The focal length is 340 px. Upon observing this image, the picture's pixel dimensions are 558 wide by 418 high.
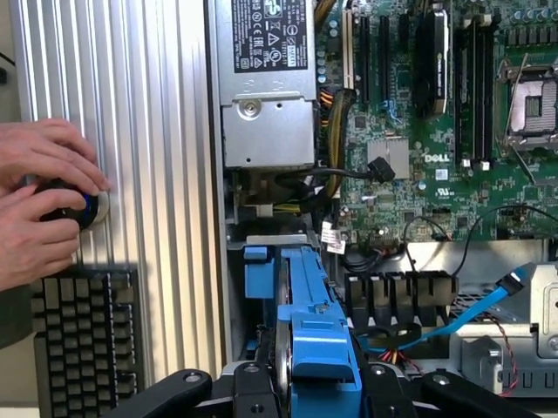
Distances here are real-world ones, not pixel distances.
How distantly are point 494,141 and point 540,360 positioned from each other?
221 millimetres

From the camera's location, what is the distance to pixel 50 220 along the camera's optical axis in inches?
14.33

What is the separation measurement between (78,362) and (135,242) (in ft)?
0.513

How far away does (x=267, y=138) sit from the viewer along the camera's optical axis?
24.0 cm

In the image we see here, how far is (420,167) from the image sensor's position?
37.9 centimetres

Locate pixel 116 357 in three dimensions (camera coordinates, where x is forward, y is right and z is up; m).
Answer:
(0.404, -0.193, -0.172)

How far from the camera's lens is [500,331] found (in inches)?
11.48

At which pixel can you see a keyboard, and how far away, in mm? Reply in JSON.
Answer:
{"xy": [86, 340], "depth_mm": 400}

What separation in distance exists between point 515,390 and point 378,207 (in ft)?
0.692

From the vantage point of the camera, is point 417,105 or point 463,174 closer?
point 417,105

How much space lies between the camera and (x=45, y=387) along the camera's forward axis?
411mm

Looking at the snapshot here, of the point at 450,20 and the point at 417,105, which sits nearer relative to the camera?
the point at 450,20

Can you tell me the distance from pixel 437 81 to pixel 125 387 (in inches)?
18.41

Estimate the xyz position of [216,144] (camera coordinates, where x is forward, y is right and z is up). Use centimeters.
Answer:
(23.8, -4.3, 4.7)

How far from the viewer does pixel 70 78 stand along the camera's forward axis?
0.415 metres

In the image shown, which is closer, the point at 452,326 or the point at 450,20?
the point at 452,326

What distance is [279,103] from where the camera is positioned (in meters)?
0.237

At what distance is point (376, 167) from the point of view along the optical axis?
0.310 m

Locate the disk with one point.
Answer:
(309, 321)

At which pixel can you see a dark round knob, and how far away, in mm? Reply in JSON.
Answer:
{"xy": [78, 209], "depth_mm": 378}
